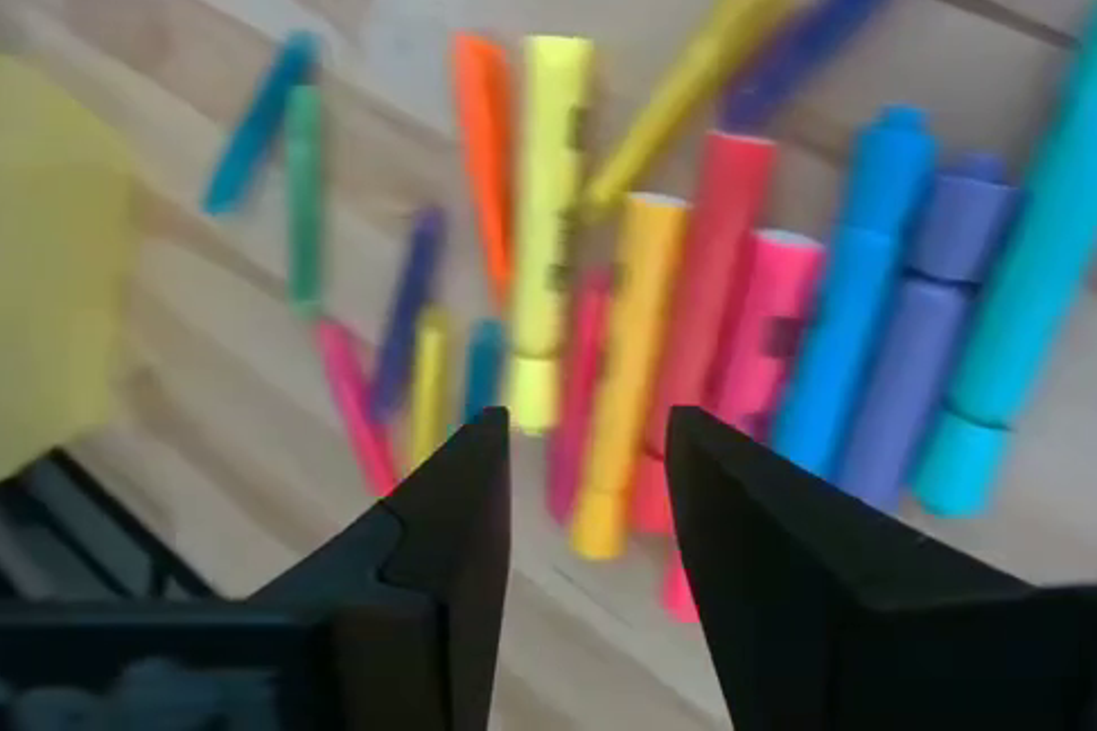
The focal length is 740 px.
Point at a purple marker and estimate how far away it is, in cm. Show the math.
Location: (967, 219)
Edge pixels: (892, 315), (957, 341)
Span in the image = √((957 - 892)² + (341 - 315)²) = 70 px
Physical span ≈ 1.6 cm
Distance from the camera = focal length · physical span / span in the image = 740 · 1.6 / 70 = 16.9 cm
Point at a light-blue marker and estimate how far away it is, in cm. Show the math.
Location: (890, 177)
Edge pixels: (825, 280), (888, 298)
Span in the image = √((888 - 825)² + (298 - 280)²) = 66 px
Physical span ≈ 1.5 cm
Distance from the camera = focal length · physical span / span in the image = 740 · 1.5 / 66 = 16.8 cm
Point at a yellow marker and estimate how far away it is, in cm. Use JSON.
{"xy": [651, 242], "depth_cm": 20.1}
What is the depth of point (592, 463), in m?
0.228
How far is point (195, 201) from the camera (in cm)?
31.1
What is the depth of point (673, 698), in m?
0.254
